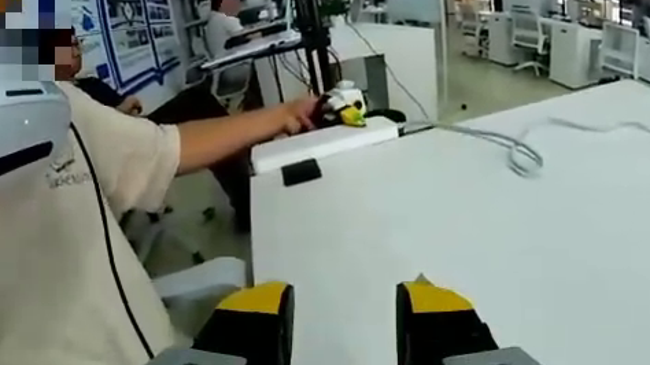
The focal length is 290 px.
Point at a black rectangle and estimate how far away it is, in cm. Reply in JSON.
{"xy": [305, 170], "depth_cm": 37.3}
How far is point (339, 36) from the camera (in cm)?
205.5
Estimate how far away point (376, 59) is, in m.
1.852
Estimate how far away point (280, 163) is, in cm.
39.9
